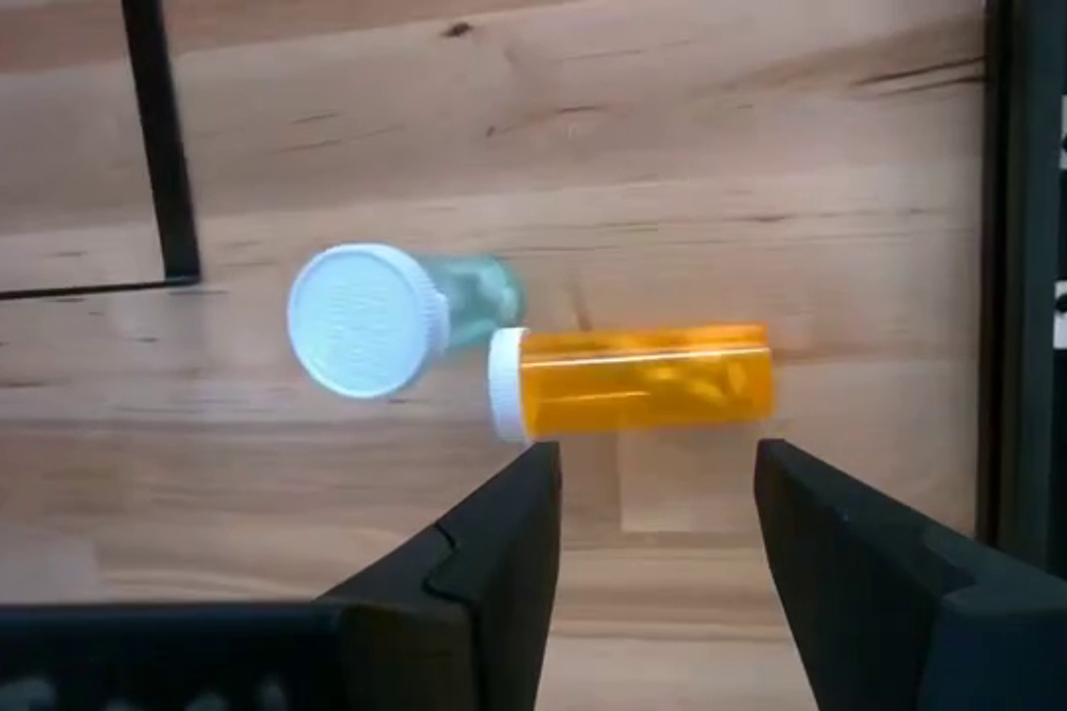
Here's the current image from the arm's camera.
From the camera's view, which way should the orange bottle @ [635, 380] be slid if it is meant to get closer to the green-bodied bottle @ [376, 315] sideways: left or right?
left
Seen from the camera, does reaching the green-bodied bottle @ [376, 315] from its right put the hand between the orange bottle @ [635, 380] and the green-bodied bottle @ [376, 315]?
yes
